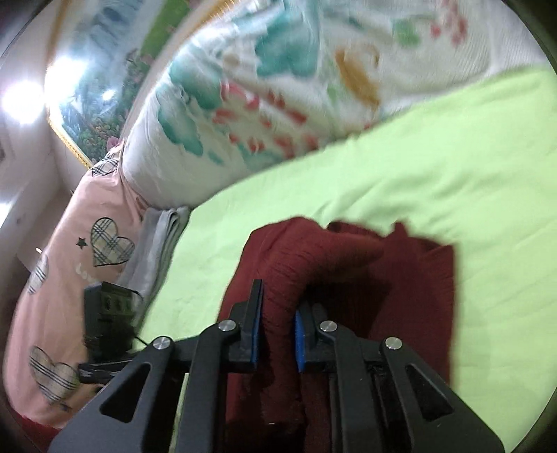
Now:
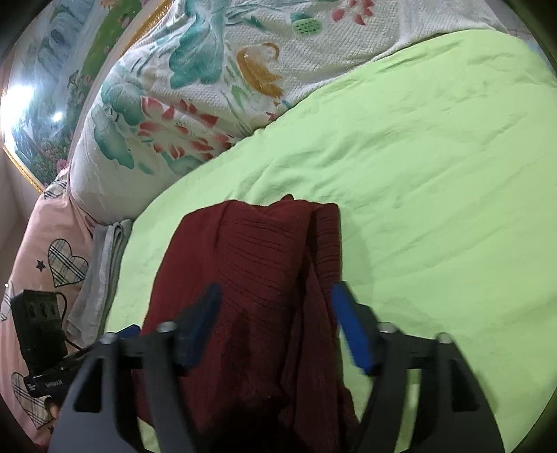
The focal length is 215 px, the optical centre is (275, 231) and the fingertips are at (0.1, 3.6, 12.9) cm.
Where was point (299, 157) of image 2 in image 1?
[409, 181]
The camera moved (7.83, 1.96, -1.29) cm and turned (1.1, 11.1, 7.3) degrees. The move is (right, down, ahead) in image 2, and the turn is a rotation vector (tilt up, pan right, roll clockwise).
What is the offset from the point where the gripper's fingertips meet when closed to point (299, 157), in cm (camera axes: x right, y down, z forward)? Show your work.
Same point in image 1: (409, 181)
Lens distortion: too large to triangulate
Depth ~ 25.4 cm
Right of the camera ~ 2.9 cm
Down from the camera ~ -9.2 cm
From the fingertips = (right, down, depth) - fingertips = (2.9, -9.2, 25.4) - (0.1, 3.6, 12.9) = (2.8, -12.8, 12.5) cm
Between the fingers? no
